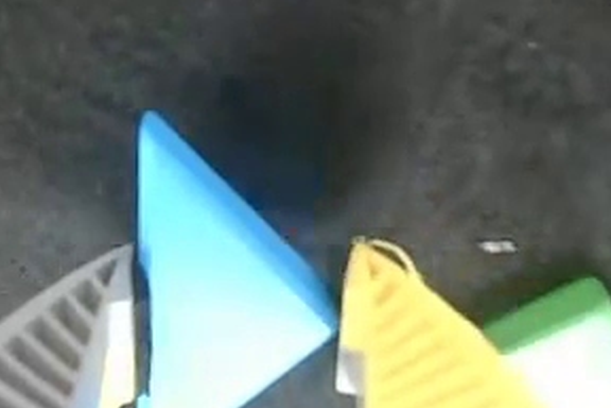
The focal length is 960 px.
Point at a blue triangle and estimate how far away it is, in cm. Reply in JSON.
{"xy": [242, 311], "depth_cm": 11.4}
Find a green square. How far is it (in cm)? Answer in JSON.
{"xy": [569, 338], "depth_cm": 12.4}
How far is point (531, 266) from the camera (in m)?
0.130
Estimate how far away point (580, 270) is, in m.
0.131
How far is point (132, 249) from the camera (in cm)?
12.0
